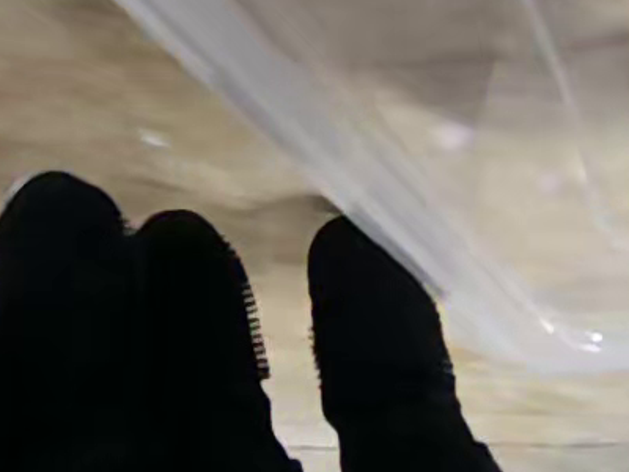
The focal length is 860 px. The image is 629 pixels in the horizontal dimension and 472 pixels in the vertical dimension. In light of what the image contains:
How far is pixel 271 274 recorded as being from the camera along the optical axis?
163 millimetres

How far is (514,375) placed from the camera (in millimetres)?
200

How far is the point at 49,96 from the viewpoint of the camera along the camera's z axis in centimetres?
12.1

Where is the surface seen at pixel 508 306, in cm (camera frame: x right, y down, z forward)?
(3.7, 1.4, 16.7)

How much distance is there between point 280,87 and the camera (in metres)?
0.12

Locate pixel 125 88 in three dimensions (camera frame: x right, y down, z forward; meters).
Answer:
(-0.026, -0.020, 0.118)

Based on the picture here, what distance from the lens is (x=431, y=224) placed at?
0.459 feet

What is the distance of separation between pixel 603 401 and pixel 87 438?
156mm

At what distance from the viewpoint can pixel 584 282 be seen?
0.514ft

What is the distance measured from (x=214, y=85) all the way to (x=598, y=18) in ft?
0.16

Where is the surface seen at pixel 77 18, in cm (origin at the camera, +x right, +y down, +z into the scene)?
(-3.0, -2.7, 10.7)

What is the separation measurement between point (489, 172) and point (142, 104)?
2.05 inches

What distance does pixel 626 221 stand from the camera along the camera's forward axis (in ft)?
0.46

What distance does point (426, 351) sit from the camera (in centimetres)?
11.9

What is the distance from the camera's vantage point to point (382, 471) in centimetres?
10.9
